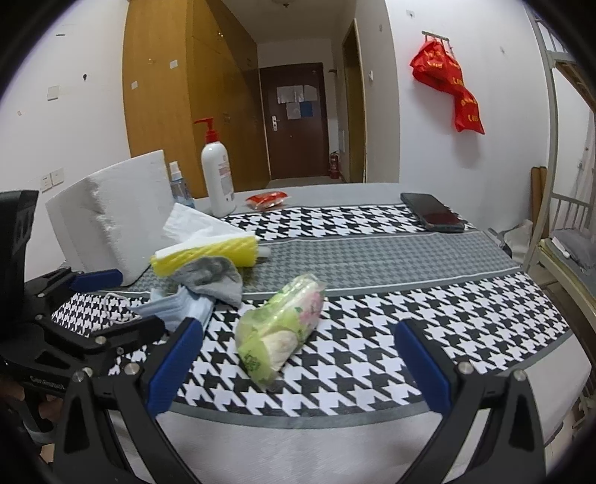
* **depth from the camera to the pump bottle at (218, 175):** 39 centimetres
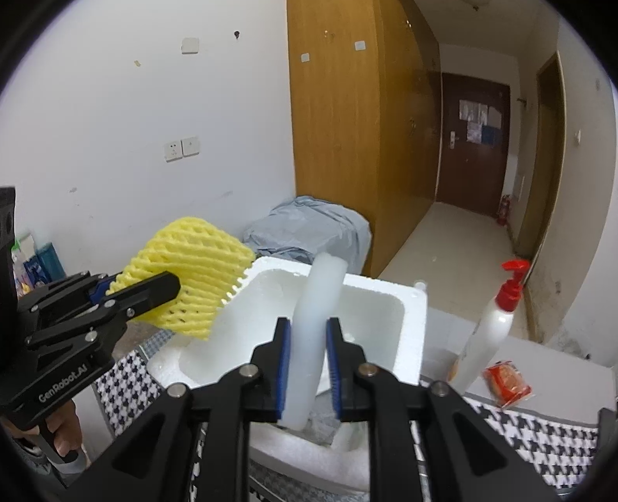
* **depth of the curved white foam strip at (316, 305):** 13 centimetres
